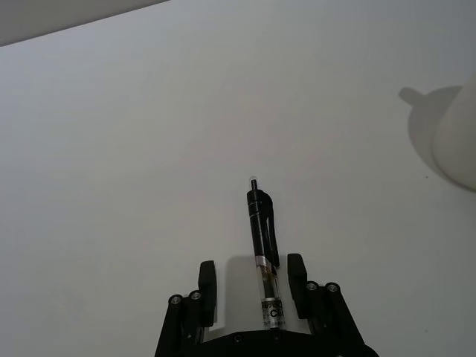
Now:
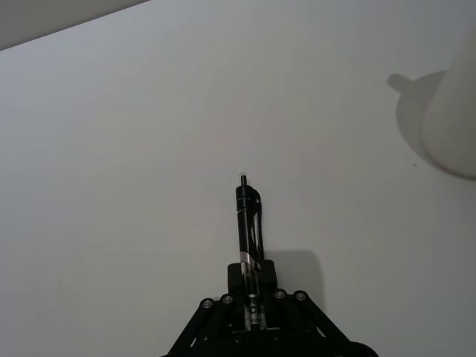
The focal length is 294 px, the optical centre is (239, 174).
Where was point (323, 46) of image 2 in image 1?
[337, 55]
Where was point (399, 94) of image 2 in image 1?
[410, 107]
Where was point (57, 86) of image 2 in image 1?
[62, 79]
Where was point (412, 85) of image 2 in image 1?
[423, 99]
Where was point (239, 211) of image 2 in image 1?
[251, 215]
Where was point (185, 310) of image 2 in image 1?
hidden
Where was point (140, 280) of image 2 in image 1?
[146, 285]
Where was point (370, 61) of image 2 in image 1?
[382, 72]
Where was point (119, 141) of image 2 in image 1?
[126, 139]
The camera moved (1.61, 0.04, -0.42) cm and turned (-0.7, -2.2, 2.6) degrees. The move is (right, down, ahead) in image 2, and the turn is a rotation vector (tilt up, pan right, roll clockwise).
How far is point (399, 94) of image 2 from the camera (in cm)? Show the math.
Same point in image 1: (410, 107)
Lens distortion: small
Without the rotation = (410, 107) rotated by (0.7, 2.2, -2.6) degrees = (423, 93)
Parallax in x = 423 − 399 = 24 px
Pixels from centre = 423 − 239 = 184 px
Depth = (focal length × move right − pixels from centre × move ahead) ÷ parallax = (294 × 1.61 − 184 × (-0.42)) ÷ 24 = (473.34 − (-77.28)) ÷ 24 = 550.62 ÷ 24 = 22.9 cm
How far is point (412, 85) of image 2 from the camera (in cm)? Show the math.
Same point in image 1: (423, 99)
Lens distortion: small
Without the rotation = (423, 99) rotated by (0.7, 2.2, -2.6) degrees = (436, 84)
Parallax in x = 436 − 412 = 24 px
Pixels from centre = 436 − 239 = 197 px
Depth = (focal length × move right − pixels from centre × move ahead) ÷ parallax = (294 × 1.61 − 197 × (-0.42)) ÷ 24 = (473.34 − (-82.74)) ÷ 24 = 556.08 ÷ 24 = 23.2 cm
